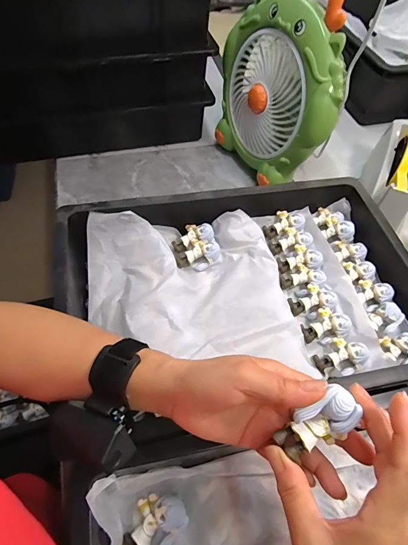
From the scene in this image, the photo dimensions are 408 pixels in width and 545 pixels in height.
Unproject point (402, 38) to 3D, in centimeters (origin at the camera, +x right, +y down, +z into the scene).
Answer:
(45.5, -53.6, 81.7)

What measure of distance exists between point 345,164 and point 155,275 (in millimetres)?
479

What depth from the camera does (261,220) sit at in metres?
0.53

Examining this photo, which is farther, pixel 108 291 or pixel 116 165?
pixel 116 165

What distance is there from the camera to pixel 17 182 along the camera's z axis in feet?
6.92

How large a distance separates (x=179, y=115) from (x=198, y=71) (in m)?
0.09

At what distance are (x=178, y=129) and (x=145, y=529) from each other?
2.138ft

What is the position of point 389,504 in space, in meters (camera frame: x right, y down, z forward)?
(0.107, 0.134, 0.193)

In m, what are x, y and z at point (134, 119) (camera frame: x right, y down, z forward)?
(-0.132, -0.287, 0.663)

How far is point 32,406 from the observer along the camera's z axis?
0.78 meters

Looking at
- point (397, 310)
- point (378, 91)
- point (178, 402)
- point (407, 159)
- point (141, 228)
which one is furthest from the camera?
point (378, 91)

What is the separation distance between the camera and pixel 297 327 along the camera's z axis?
16.27 inches

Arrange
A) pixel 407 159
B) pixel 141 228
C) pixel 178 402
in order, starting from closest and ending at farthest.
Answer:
pixel 178 402 → pixel 141 228 → pixel 407 159

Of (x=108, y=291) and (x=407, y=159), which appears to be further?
(x=407, y=159)

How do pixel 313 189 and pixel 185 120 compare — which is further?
pixel 185 120

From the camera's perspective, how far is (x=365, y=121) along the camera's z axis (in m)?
0.76

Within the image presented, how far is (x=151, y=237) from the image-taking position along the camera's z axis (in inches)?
18.71

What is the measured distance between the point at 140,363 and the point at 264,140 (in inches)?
17.86

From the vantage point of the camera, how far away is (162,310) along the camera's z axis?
16.09 inches

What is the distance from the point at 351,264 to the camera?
0.48 metres

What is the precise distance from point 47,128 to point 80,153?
0.255 ft

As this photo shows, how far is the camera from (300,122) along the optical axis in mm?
505

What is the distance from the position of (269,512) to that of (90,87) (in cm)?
65.7
